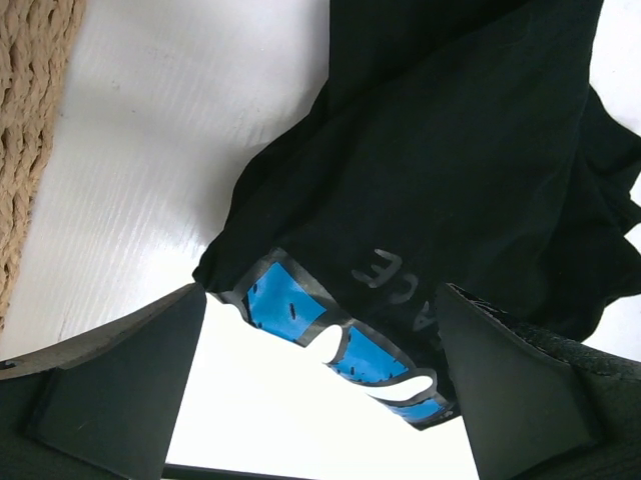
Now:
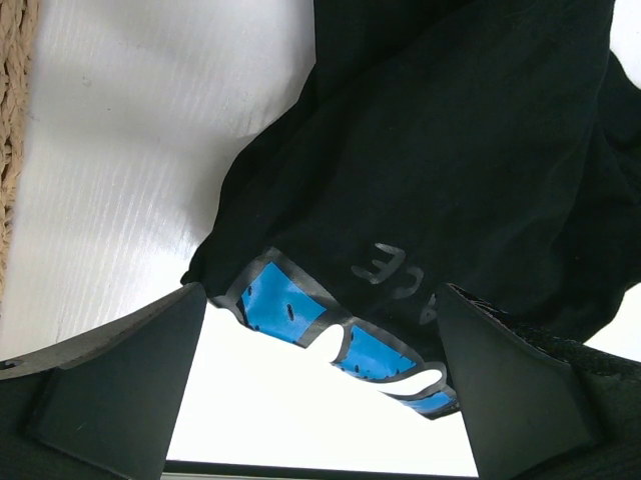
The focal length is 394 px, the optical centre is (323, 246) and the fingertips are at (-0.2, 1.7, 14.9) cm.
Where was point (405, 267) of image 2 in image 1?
[401, 273]
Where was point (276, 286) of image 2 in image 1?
[281, 285]
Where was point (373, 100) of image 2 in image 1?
[379, 115]
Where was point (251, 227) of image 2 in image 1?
[261, 227]
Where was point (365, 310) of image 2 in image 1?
[363, 312]
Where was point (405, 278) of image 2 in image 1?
[401, 284]
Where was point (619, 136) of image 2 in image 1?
[598, 163]
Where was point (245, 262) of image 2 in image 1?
[252, 260]
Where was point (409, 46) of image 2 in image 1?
[413, 68]
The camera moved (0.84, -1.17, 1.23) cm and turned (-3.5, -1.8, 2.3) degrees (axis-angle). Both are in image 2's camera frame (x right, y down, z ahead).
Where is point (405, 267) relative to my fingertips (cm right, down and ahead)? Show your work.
Same point in image 1: (401, 273)
Lens distortion: small
With the camera's turn undone = (401, 273) rotated by (3.5, 1.8, -2.3) degrees = (414, 246)
Disparity in y = 246 − 267 = -21 px
Pixels from centre = 246 − 246 = 0 px
Depth = (focal length × move down − pixels from centre × move ahead) / disparity = (394 × (-1.17) − 0 × 1.23) / (-21) = (-460.98 − 0) / (-21) = -460.98 / (-21) = 22.0 cm
Right of the camera = (x − centre x) × depth / focal length = (405 − 323) × 22.0 / 394 = 4.6 cm
Down from the camera = (y − centre y) × depth / focal length = (267 − 246) × 22.0 / 394 = 1.2 cm
Offset = (right, down, depth) − fingertips = (4.6, 1.2, 22.0) − (-0.2, 1.7, 14.9) = (4.8, -0.5, 7.1) cm
Is that point where the fingertips would close? no
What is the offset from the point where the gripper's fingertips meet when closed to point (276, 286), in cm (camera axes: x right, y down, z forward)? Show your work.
Same point in image 1: (281, 285)
Lens distortion: small
With the camera's turn undone = (281, 285) rotated by (3.5, 1.8, -2.3) degrees = (295, 262)
Disparity in y = 262 − 286 = -24 px
Pixels from centre = 262 − 246 = 16 px
Depth = (focal length × move down − pixels from centre × move ahead) / disparity = (394 × (-1.17) − 16 × 1.23) / (-24) = (-460.98 − 19.68) / (-24) = -480.66 / (-24) = 20.0 cm
Right of the camera = (x − centre x) × depth / focal length = (276 − 323) × 20.0 / 394 = -2.4 cm
Down from the camera = (y − centre y) × depth / focal length = (286 − 246) × 20.0 / 394 = 2.0 cm
Offset = (right, down, depth) − fingertips = (-2.4, 2.0, 20.0) − (-0.2, 1.7, 14.9) = (-2.2, 0.3, 5.1) cm
Is that point where the fingertips would close? no
